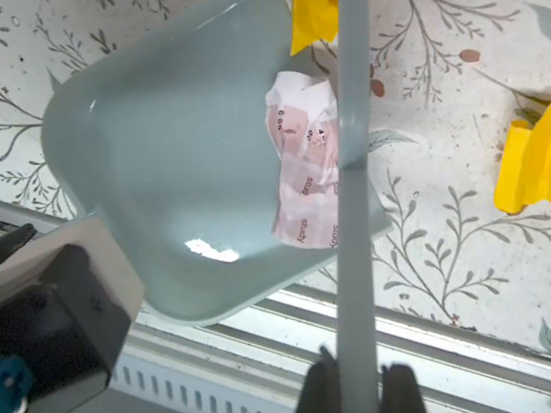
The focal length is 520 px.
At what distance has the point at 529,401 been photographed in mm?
278

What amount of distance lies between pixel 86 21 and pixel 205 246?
12.2cm

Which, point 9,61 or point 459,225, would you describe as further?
point 9,61

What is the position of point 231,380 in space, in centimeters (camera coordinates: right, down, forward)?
(-2.4, 10.0, 36.6)

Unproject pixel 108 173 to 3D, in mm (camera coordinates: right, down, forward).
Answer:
(-74, -17, 256)

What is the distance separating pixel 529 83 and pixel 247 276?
0.521 ft

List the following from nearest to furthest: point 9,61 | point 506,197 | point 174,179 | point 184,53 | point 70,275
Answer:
point 70,275 → point 506,197 → point 184,53 → point 174,179 → point 9,61

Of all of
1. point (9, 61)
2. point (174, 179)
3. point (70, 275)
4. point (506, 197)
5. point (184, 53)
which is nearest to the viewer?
point (70, 275)

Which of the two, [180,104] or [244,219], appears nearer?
[180,104]

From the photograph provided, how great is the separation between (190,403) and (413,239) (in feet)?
0.71

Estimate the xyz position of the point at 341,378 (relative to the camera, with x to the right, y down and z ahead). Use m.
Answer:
(0.012, 0.026, 0.091)

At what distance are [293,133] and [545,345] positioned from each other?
16.2 cm

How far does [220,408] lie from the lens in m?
0.39

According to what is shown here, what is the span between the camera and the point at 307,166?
0.23 metres

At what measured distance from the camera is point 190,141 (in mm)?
255

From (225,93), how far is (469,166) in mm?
116

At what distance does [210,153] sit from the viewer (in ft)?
0.84

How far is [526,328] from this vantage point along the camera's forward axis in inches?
10.09

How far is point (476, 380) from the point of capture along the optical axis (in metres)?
0.28

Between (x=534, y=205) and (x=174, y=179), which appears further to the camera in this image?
(x=174, y=179)

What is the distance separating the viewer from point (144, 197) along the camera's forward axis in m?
0.27

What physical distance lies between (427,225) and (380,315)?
0.211ft

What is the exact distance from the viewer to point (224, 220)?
27.4cm
